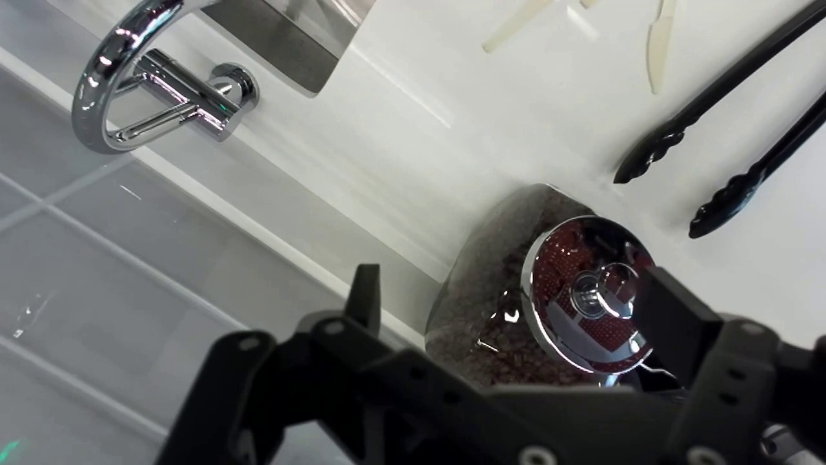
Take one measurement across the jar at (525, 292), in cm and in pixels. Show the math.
True size: about 19.1 cm
Edges: (459, 255), (644, 358)
Size in the image = sqrt((644 - 459)^2 + (358 - 255)^2) = 212 px
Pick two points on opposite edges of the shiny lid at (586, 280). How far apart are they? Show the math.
True size: about 12.4 cm
Edges: (584, 370), (589, 216)
Size in the image = sqrt((589 - 584)^2 + (370 - 216)^2) = 154 px
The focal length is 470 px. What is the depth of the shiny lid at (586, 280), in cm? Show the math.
Distance = focal length * true size / size in the image = 470 * 12.4 / 154 = 37.8 cm
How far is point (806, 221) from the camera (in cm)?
47.7
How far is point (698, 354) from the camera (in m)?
0.126
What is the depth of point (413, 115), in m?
0.492
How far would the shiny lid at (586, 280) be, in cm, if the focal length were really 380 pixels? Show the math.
Distance = focal length * true size / size in the image = 380 * 12.4 / 154 = 30.6 cm
